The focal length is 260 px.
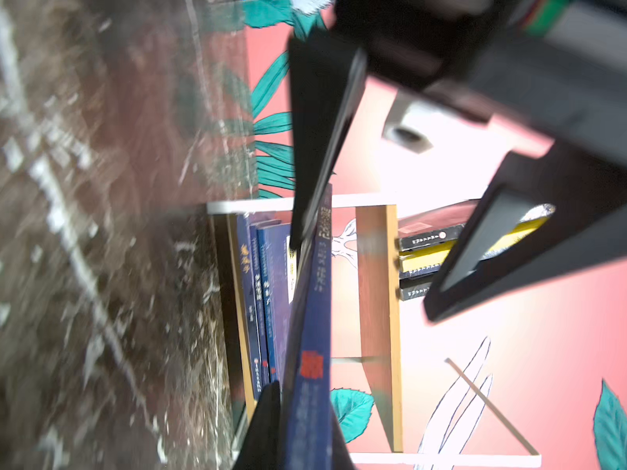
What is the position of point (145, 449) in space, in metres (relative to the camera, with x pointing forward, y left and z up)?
(0.156, 0.109, -0.129)

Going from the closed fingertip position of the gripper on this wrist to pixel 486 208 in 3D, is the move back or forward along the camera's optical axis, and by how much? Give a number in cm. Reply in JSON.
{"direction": "forward", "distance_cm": 3.5}

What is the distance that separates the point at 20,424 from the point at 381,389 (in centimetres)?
35.8

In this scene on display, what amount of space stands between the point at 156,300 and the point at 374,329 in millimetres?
296

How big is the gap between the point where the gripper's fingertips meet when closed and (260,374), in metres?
0.229

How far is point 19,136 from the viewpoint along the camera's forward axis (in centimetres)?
9.7

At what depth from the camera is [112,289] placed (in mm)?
140

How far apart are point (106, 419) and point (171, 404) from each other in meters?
0.068

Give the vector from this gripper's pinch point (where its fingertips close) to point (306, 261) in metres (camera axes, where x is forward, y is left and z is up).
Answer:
(0.009, -0.007, 0.044)

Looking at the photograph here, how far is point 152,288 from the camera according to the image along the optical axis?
0.177 m

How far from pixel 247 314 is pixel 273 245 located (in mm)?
78

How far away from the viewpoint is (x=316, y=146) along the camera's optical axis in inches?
3.38

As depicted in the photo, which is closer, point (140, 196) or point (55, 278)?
point (55, 278)

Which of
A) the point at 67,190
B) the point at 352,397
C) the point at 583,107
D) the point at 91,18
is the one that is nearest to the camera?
the point at 583,107

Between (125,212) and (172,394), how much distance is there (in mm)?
134

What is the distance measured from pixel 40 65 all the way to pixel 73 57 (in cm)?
2.3

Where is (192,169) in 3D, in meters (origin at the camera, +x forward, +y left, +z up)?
(0.259, 0.123, 0.062)

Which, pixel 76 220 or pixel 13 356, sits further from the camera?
pixel 76 220

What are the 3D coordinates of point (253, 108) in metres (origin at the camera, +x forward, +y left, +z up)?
(0.603, 0.140, 0.270)

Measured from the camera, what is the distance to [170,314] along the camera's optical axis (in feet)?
0.647

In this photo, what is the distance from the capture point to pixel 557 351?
698 millimetres

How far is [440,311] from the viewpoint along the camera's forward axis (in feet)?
0.402

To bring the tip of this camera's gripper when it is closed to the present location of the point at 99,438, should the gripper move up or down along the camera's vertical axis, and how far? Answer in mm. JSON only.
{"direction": "down", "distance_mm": 44}

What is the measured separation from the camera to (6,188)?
9.1 centimetres

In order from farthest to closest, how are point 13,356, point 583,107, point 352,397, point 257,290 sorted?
1. point 352,397
2. point 257,290
3. point 13,356
4. point 583,107

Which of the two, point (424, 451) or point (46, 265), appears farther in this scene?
point (424, 451)

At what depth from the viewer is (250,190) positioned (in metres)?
0.514
